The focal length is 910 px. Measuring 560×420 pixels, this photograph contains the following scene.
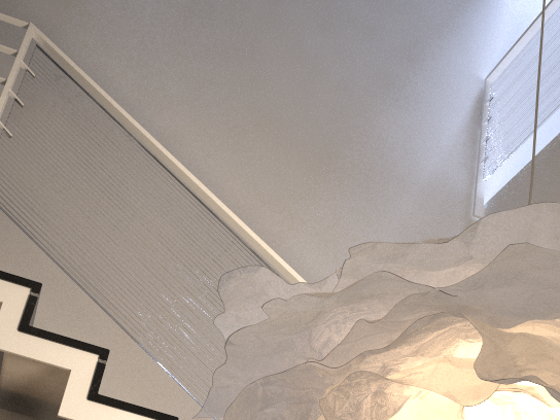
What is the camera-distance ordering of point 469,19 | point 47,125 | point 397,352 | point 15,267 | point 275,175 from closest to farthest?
point 397,352
point 47,125
point 15,267
point 275,175
point 469,19

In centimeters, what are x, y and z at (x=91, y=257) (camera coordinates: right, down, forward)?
(-68, 17, 324)

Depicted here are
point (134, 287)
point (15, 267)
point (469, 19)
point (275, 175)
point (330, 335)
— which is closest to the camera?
point (330, 335)

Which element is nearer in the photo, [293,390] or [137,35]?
[293,390]

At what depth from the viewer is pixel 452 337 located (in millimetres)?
1491

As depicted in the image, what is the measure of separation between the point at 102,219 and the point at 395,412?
191 centimetres

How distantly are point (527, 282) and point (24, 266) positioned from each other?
334 centimetres

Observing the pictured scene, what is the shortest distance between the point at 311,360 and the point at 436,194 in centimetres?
374

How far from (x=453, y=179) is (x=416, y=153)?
0.25 m

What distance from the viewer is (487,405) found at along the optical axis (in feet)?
4.93

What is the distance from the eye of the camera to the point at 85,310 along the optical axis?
163 inches

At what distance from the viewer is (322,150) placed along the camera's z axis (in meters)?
5.07

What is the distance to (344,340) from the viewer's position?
146 centimetres

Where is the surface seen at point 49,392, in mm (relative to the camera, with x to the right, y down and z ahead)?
(-890, 703, 3432)

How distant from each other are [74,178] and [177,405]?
4.10 ft

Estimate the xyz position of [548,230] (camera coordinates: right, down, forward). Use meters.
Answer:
(0.35, 0.03, 1.23)

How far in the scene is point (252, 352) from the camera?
1544 mm

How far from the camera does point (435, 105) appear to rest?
5.51m

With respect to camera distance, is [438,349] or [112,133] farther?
[112,133]

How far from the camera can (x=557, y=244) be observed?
1.24m

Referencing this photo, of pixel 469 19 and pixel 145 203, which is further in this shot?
pixel 469 19

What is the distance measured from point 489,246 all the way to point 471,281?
9 cm

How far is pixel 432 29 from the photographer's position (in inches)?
229
